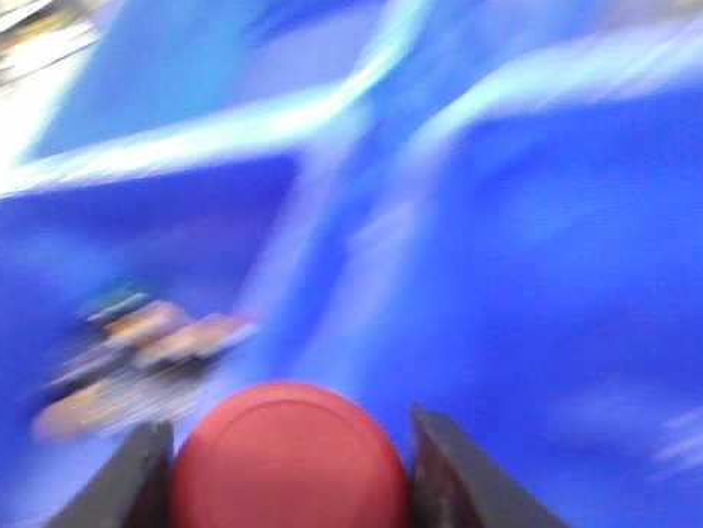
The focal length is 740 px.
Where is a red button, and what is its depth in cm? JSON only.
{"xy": [289, 492], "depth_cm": 10.3}
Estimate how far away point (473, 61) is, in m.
0.397
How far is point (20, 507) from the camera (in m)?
0.554
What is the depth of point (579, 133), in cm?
25.6
